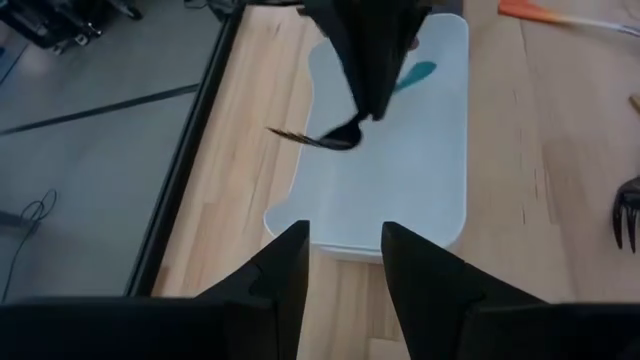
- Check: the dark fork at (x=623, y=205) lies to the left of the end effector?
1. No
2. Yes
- 1
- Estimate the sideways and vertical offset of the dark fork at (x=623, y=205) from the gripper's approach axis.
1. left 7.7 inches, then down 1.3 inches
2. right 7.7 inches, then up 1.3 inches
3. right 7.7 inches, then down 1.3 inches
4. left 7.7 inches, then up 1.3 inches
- 3
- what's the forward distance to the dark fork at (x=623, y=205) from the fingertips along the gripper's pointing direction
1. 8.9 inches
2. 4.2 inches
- 2
